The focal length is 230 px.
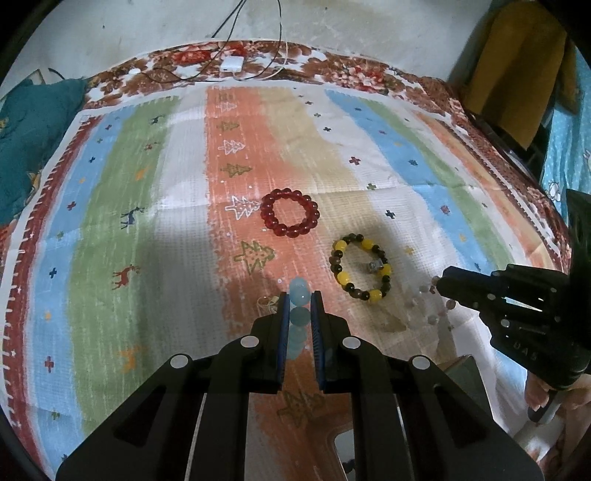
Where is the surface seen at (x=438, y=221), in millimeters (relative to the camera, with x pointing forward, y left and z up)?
(317, -225, 37)

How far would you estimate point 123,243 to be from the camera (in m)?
0.199

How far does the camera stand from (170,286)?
0.620ft

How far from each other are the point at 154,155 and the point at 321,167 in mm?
265

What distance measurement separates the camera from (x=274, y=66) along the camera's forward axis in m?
0.563

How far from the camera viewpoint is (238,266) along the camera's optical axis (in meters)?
0.217

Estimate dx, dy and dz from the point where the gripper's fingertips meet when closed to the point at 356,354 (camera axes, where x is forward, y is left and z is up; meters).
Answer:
(-0.060, -0.020, -0.003)

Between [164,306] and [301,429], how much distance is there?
162 millimetres

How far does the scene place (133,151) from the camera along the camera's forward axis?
0.281 meters

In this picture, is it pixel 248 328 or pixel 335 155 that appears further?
pixel 335 155

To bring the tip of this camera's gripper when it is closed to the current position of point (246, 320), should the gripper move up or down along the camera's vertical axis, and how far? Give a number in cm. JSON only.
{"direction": "down", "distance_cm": 3.2}

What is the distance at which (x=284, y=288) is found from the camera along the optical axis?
21.5 cm

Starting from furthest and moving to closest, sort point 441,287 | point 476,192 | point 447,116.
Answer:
1. point 447,116
2. point 476,192
3. point 441,287

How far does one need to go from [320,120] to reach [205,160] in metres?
0.260

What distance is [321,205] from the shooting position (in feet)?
0.934

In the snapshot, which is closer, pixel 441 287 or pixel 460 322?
pixel 441 287

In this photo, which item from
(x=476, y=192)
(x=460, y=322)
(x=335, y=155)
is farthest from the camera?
(x=476, y=192)

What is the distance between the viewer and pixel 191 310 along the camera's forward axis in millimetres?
182

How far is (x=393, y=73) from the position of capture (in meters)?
0.743

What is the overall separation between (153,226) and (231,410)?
0.235m

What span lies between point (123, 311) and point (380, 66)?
1160 mm

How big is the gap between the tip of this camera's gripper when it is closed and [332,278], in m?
0.106

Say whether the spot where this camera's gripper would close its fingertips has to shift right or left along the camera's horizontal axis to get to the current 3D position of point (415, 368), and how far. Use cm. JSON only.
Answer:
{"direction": "right", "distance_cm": 4.0}

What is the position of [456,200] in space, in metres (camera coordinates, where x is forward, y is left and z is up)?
(0.372, -0.315, 0.089)

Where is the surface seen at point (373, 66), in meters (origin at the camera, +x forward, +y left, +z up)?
(0.717, -0.316, 0.765)

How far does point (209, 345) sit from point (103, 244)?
0.175m

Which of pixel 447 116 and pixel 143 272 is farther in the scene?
pixel 447 116
